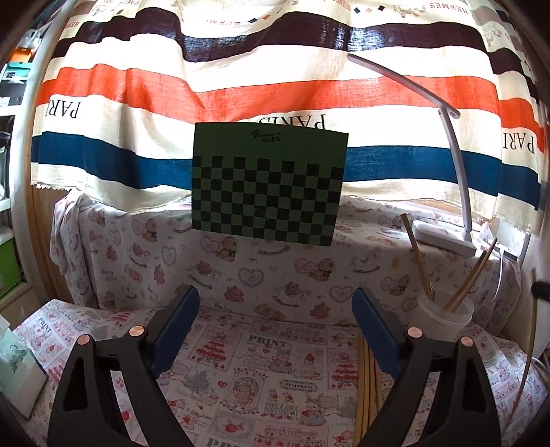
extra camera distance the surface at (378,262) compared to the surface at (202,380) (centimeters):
8
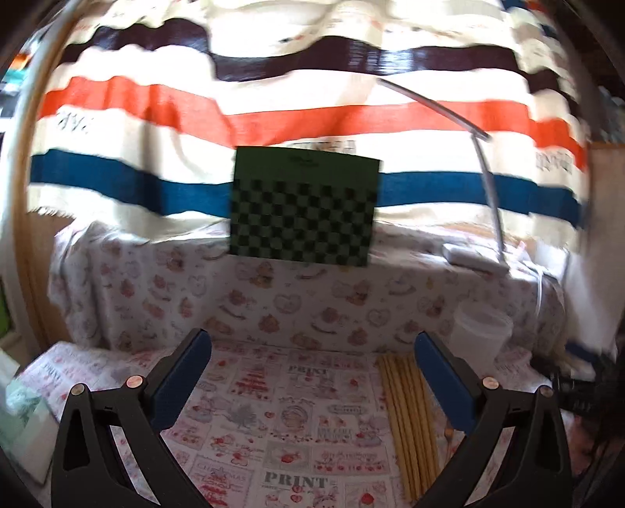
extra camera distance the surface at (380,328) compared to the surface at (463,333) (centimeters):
8
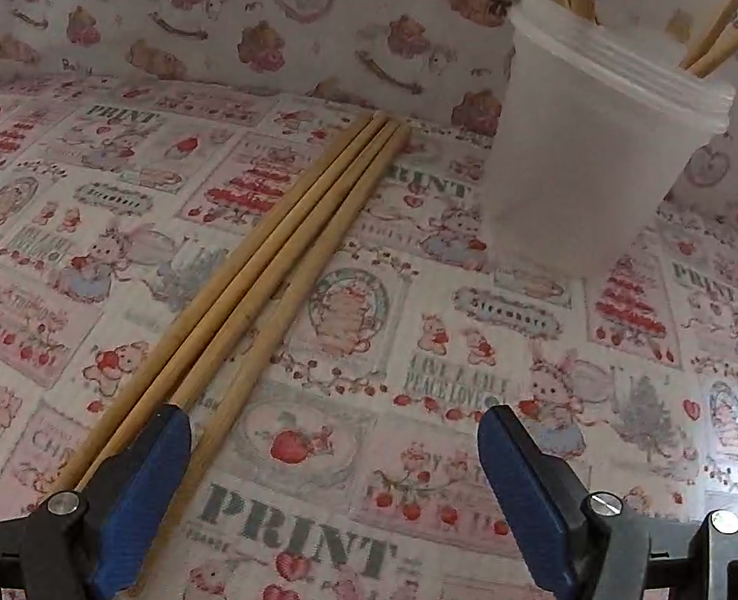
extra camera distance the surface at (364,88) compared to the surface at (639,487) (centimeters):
11
